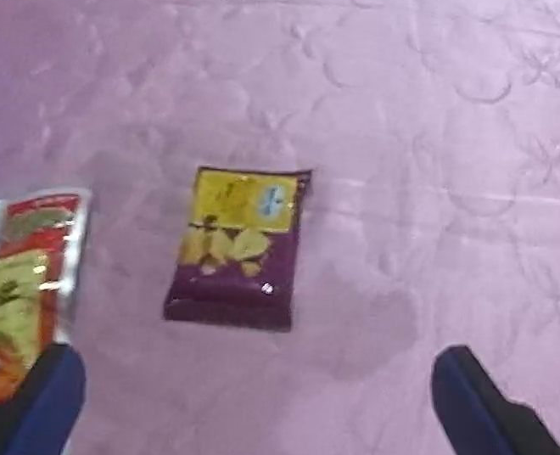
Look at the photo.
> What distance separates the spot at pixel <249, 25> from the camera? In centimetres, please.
approximately 30.4 cm
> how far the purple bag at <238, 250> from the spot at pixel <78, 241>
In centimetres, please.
approximately 7.9 cm
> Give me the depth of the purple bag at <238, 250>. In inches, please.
approximately 8.7 in
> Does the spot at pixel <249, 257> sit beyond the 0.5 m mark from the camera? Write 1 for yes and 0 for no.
0
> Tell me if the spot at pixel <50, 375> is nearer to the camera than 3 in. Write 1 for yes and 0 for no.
0
